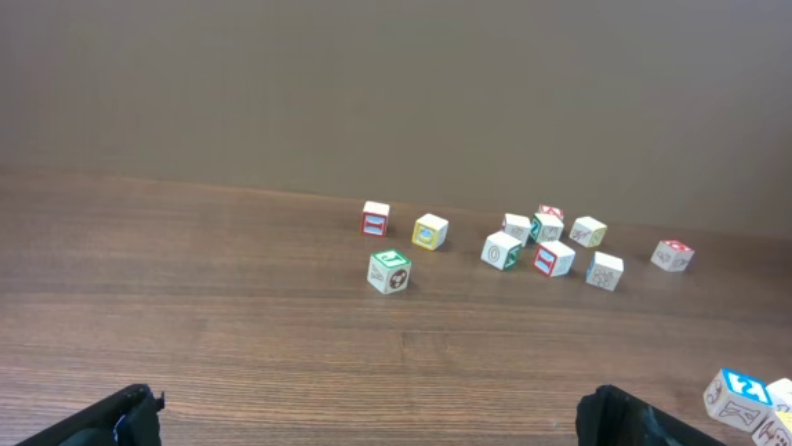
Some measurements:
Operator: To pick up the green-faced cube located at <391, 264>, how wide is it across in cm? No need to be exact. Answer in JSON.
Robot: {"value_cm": 4}
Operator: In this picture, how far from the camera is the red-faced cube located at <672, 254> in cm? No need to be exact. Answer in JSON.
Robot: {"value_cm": 55}
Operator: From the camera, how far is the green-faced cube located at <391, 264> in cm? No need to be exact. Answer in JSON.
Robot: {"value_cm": 43}
